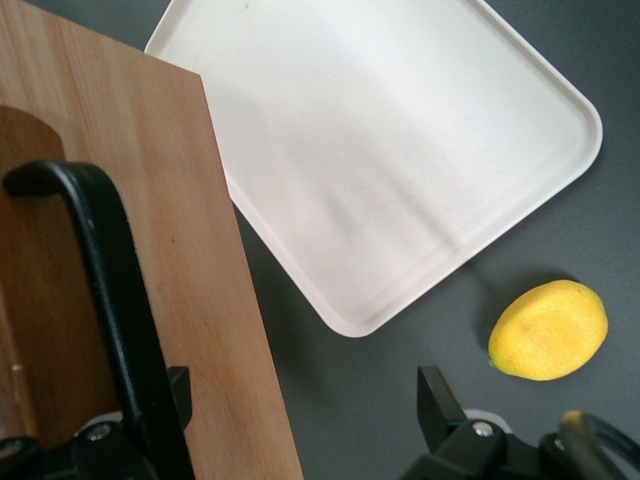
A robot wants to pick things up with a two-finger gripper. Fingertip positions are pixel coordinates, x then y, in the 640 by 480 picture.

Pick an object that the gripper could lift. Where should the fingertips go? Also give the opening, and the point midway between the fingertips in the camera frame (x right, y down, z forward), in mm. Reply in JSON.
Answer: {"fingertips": [[502, 277], [583, 374]], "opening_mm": 90, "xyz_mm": [163, 63, 287]}

